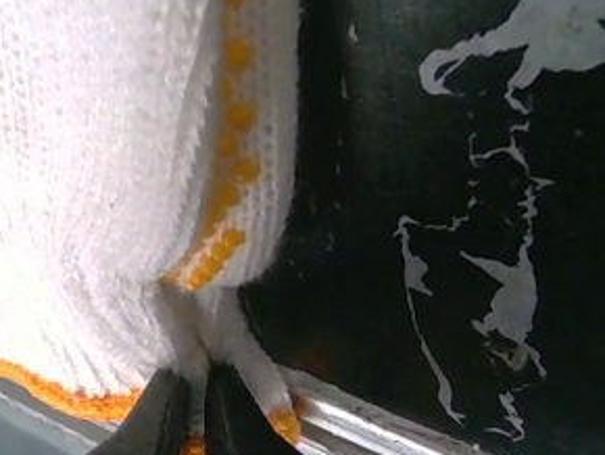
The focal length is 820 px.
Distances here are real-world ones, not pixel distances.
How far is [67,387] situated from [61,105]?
69 millimetres

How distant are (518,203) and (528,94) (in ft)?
0.05

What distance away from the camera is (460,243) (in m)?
0.10

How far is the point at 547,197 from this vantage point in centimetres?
9.2

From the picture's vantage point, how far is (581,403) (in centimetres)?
11.3

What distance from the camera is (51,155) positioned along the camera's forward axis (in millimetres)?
100

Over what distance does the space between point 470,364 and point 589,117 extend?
0.05 meters

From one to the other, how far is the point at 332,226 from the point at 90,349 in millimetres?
49

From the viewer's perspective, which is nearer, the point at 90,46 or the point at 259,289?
the point at 90,46

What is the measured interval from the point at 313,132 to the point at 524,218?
0.03 meters

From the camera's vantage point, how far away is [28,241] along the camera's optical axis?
116 millimetres

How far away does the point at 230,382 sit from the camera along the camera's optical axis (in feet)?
0.42

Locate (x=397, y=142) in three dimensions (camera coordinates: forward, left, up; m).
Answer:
(0.096, -0.011, 0.010)

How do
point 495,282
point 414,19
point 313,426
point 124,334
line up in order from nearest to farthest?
1. point 414,19
2. point 495,282
3. point 124,334
4. point 313,426

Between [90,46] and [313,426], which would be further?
[313,426]

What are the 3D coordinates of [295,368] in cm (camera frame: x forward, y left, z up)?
(14.4, 0.1, -2.5)

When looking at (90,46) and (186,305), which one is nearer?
(90,46)

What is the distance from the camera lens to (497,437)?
12.9cm

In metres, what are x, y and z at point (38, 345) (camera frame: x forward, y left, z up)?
(0.137, 0.046, -0.020)

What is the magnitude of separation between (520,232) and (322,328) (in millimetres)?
43

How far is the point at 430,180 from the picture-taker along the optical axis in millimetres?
98

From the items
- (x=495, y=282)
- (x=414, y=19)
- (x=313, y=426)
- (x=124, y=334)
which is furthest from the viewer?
(x=313, y=426)

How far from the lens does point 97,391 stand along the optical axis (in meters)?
0.14
